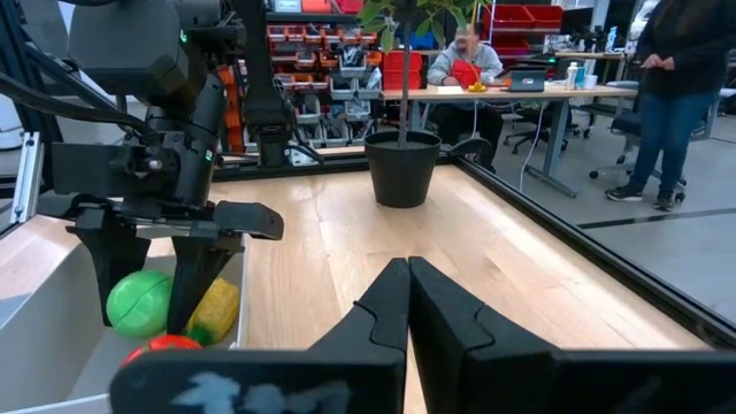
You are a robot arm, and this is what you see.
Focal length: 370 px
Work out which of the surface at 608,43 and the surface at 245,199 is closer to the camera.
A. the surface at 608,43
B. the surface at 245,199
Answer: B
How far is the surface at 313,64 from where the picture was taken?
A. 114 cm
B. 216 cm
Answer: B
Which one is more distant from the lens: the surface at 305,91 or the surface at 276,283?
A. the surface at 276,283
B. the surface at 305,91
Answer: B
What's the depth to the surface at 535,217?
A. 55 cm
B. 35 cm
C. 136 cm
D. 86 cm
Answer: A
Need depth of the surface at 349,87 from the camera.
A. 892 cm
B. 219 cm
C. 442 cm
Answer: B
